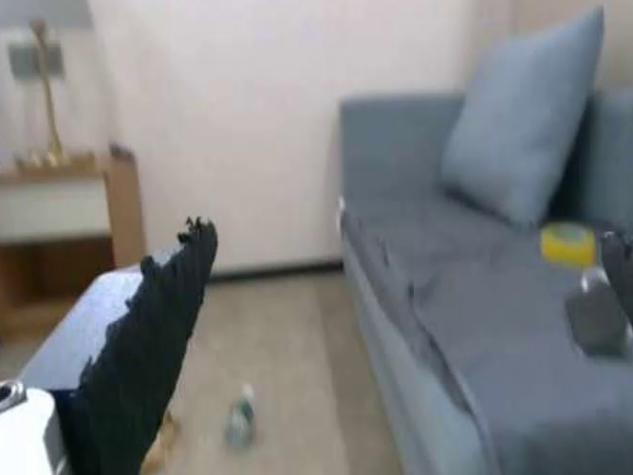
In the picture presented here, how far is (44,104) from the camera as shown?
188.0 cm

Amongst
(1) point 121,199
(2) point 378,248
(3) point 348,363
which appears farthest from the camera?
(1) point 121,199

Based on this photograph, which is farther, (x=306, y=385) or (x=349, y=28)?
(x=349, y=28)

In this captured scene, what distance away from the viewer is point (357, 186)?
1840mm

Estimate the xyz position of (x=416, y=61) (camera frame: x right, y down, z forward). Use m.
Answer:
(0.429, -0.564, 1.936)

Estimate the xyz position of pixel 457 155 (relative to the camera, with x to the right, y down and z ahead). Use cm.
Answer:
(50.2, -21.8, 158.9)

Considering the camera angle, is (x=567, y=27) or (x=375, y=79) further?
(x=375, y=79)

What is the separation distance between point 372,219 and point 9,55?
4.766 feet

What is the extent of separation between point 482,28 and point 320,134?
0.78m

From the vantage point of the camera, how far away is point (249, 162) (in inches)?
77.58

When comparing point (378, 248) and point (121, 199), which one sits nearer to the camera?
point (378, 248)

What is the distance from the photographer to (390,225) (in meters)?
1.32

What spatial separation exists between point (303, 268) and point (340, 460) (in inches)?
42.24

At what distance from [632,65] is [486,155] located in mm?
447

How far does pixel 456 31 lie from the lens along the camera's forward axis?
192.1 cm

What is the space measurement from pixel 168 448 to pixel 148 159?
3.516 ft

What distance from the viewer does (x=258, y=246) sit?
2.03 metres

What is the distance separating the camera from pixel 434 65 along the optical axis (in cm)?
194.3

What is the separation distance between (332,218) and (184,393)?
0.92m

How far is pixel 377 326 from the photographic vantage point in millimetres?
1057

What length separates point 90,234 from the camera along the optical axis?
1.64 meters

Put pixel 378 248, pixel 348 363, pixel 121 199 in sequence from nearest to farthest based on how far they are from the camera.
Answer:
pixel 378 248
pixel 348 363
pixel 121 199

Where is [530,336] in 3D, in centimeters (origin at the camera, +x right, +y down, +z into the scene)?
(34.4, 12.0, 70.7)
